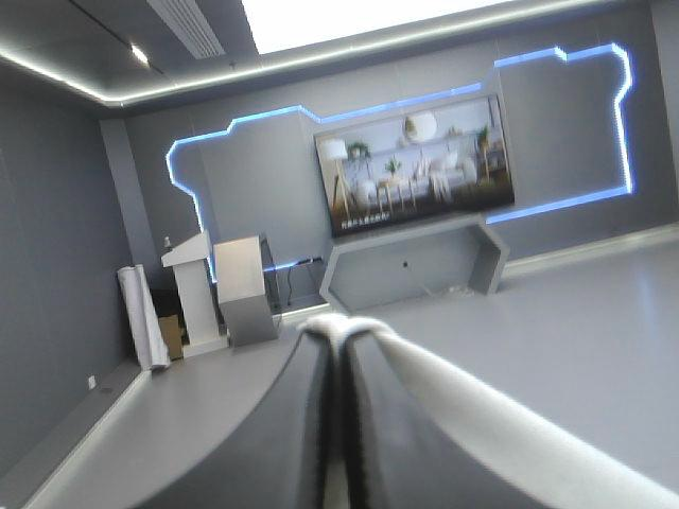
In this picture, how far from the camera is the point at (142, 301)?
It's about 4455 millimetres away.
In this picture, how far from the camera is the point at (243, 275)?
It's about 4417 millimetres away.
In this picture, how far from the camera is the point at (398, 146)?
It's about 4899 millimetres away.
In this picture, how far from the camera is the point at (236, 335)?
It's about 4365 millimetres away.
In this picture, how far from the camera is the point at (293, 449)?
It's about 72 millimetres away.
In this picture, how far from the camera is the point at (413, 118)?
It's about 4889 millimetres away.
